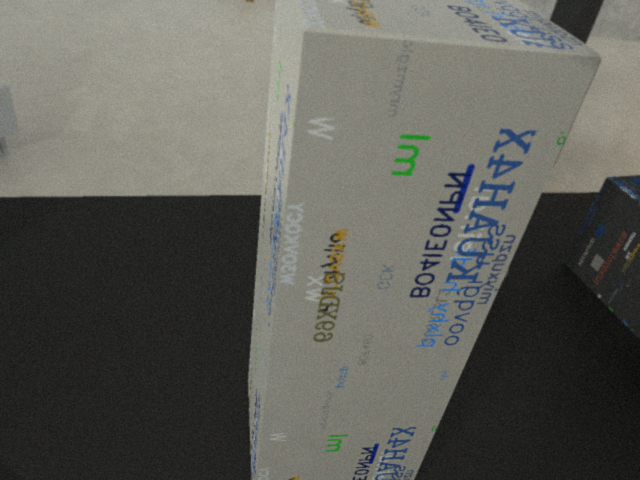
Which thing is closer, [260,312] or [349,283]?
[349,283]

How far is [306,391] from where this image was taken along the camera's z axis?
0.178 metres

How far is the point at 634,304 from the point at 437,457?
0.579ft

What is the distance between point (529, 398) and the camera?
29.3 centimetres

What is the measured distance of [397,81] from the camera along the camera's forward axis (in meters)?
0.115

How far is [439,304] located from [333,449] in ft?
0.257

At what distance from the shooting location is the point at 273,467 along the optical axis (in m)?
0.204

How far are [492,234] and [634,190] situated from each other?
0.251 meters

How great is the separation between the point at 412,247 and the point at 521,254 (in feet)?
0.925

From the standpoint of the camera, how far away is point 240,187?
159.2 centimetres

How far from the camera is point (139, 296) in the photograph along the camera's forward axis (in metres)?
0.316

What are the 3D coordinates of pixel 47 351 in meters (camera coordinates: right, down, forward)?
(-0.140, 0.057, 0.278)

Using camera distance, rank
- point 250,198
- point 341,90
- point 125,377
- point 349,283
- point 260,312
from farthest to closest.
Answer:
point 250,198
point 125,377
point 260,312
point 349,283
point 341,90

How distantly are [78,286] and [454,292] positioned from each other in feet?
0.789

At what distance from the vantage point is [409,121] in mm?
121

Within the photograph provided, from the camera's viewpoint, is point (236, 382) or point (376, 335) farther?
point (236, 382)

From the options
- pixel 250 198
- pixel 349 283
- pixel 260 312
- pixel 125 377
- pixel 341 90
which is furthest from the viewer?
pixel 250 198

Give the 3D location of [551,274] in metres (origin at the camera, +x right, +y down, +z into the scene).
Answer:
(0.164, 0.024, 0.383)

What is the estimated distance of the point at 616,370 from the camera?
318mm

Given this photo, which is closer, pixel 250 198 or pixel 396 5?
pixel 396 5

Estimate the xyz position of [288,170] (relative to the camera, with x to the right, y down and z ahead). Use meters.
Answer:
(-0.007, -0.016, 0.126)

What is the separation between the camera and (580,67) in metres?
0.118

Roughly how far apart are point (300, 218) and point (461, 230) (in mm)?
43
